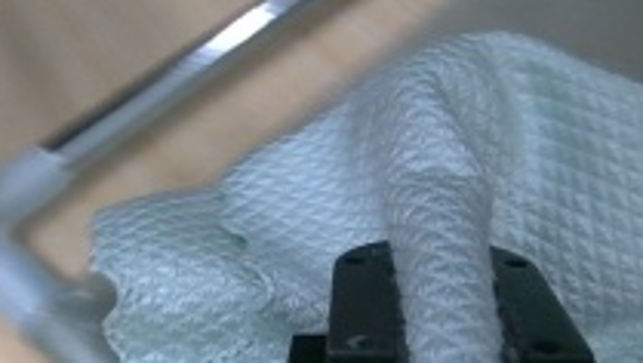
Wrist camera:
true distance the pale green cloth located at (450,170) to the point at (586,93) = 2.4 centimeters.
depth at the pale green cloth located at (450,170) = 8.9 centimeters.
more remote of the point at (84,44) and the point at (456,121) = The point at (84,44).
true distance the point at (395,327) to the point at (598,136) = 4.3 centimeters.
the point at (576,361) distance from the point at (456,121) = 3.8 centimeters.
